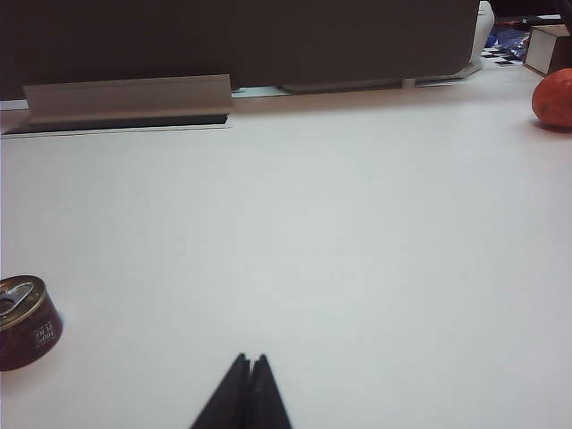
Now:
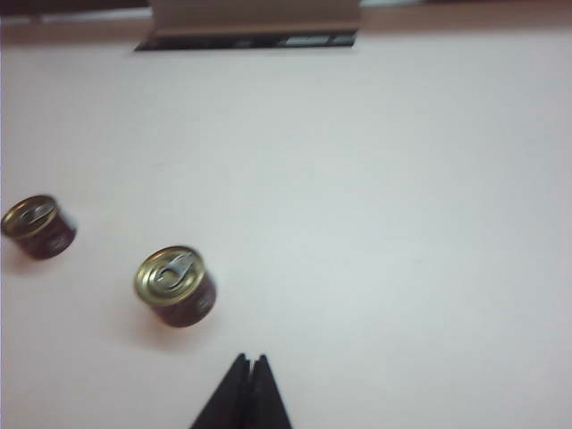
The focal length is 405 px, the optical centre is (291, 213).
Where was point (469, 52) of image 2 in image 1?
[321, 125]
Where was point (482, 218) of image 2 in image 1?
[336, 233]
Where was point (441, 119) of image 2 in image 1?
[300, 168]
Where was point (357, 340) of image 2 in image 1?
[220, 347]
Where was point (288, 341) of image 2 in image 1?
[143, 362]
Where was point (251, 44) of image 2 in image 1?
[128, 125]
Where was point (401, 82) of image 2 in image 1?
[266, 146]
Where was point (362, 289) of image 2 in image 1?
[227, 302]
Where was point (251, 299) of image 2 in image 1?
[104, 330]
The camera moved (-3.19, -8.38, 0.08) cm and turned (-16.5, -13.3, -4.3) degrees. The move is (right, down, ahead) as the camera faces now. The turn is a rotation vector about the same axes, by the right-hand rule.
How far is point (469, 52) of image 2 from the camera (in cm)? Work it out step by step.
In image 1: (321, 125)
Lens distortion: small
Without the rotation = (321, 125) rotated by (16.5, 13.3, 4.3) degrees = (442, -11)
Shift in y = -11 - 52 = -63 px
Pixels from centre = -11 - 213 = -224 px
Depth = (focal length * move down - pixels from centre * move ahead) / shift = (405 * (-8.38) - (-224) * 0.08) / (-63) = (-3393.9 - (-17.92)) / (-63) = -3375.98 / (-63) = 53.6 cm
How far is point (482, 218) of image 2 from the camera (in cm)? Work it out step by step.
In image 1: (336, 233)
Lens distortion: small
Without the rotation = (336, 233) rotated by (16.5, 13.3, 4.3) degrees = (442, 119)
Shift in y = 119 - 218 = -99 px
Pixels from centre = 119 - 213 = -94 px
Depth = (focal length * move down - pixels from centre * move ahead) / shift = (405 * (-8.38) - (-94) * 0.08) / (-99) = (-3393.9 - (-7.52)) / (-99) = -3386.38 / (-99) = 34.2 cm
